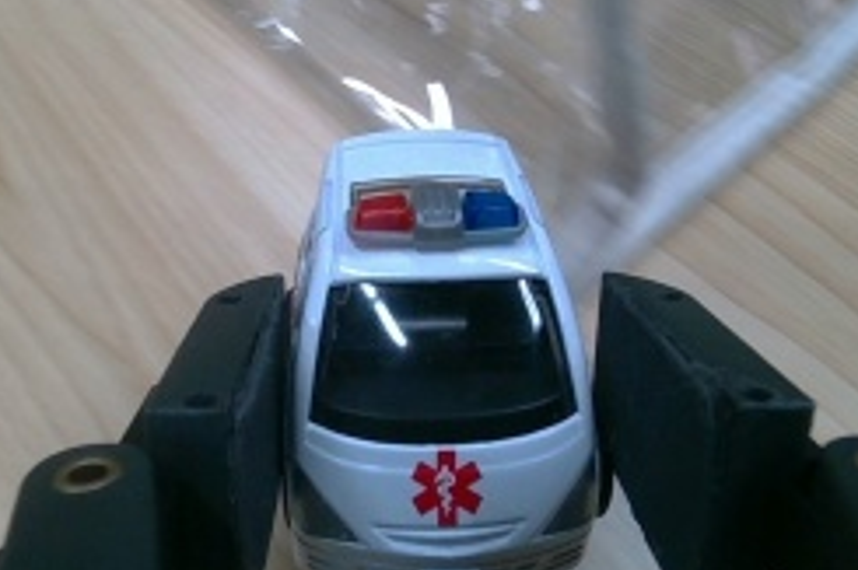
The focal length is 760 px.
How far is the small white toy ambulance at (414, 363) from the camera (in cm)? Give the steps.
Real span ≈ 3.2 cm
Edge pixels: (295, 363), (583, 363)
Span in the image = 583 − 295 = 288 px
Distance = focal length × real span ÷ span in the image = 760 × 3.2 ÷ 288 = 8.4 cm
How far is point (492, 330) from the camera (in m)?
0.084
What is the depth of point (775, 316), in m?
0.147
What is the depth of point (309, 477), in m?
0.082
